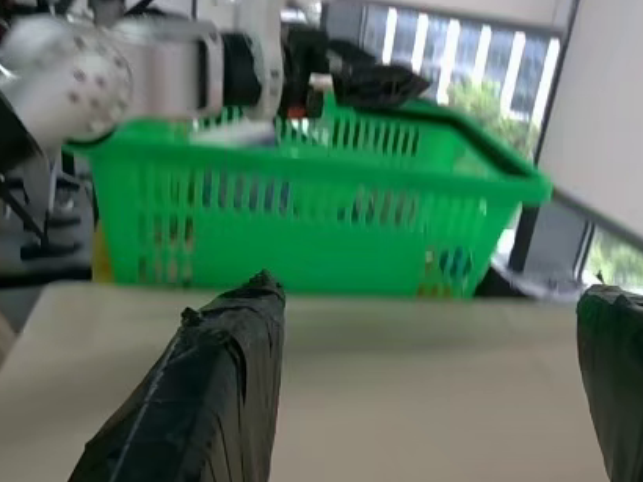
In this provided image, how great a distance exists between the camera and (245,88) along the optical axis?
42.1 centimetres

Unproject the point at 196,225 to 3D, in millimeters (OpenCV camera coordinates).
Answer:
(-101, -12, 514)

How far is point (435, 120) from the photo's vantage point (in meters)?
0.781

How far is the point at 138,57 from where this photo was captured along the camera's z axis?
0.372 metres

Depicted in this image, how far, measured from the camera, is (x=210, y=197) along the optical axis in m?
0.500

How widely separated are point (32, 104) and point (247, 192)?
7.48 inches

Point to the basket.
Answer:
(314,219)

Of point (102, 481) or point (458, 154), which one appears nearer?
point (102, 481)

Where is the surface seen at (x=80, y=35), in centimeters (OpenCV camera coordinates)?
(-13.3, -11.4, 35.5)

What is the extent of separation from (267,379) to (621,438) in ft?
0.155

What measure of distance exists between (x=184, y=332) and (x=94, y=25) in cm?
34.0

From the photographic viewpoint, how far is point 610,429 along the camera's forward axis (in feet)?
0.266

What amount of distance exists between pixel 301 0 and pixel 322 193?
0.491 feet

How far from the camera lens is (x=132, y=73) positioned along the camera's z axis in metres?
0.371

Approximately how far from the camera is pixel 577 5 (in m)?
1.129

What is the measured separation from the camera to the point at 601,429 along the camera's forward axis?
0.085 metres
